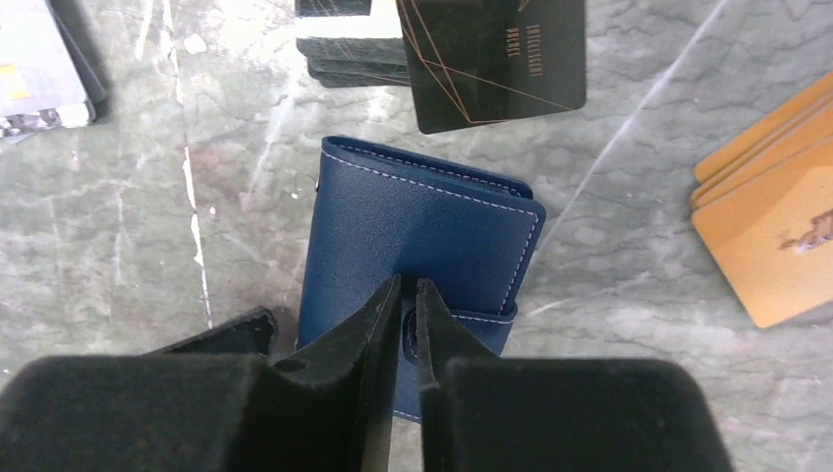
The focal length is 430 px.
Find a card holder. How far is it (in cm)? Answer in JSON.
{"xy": [420, 216], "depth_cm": 14.3}
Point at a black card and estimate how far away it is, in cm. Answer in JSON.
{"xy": [493, 49], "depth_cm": 12.9}
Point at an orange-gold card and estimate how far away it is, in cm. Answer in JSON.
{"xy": [764, 226], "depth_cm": 13.7}
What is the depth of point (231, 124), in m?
0.154
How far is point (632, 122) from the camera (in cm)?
13.5
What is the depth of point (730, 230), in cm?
13.9
